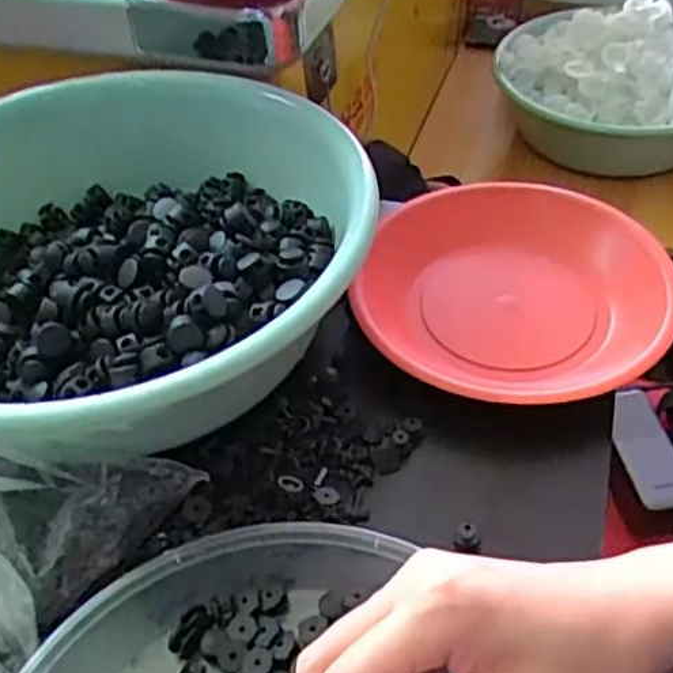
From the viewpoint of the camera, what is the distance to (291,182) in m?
0.52

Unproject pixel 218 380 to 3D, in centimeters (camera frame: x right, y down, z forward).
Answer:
(-5.2, 1.9, 33.7)

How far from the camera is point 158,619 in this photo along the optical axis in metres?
0.36

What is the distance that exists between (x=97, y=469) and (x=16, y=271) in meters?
0.20

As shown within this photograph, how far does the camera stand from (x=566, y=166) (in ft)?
3.21

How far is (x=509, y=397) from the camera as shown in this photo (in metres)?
0.41

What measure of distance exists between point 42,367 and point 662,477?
0.53 metres

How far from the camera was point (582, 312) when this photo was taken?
0.47 metres

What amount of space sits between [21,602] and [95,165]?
1.034 feet

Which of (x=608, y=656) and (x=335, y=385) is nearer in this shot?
(x=608, y=656)

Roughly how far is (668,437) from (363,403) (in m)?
0.40

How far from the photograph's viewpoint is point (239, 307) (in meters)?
0.38

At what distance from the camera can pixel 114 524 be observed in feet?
1.23

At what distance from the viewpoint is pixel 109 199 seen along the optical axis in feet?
1.83

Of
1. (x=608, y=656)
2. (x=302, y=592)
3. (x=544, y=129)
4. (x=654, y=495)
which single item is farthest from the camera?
(x=544, y=129)

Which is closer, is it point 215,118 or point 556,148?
point 215,118

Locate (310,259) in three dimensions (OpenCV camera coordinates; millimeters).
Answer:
(-14, -43, 429)

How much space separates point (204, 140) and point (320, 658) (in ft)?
1.27

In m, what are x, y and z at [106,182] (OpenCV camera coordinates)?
(-0.166, -0.111, 0.560)

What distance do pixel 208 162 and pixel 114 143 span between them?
0.07 m

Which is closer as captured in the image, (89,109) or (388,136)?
(89,109)

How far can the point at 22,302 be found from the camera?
0.46m

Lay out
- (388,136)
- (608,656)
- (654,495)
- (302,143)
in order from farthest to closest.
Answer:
(388,136) > (654,495) > (302,143) > (608,656)
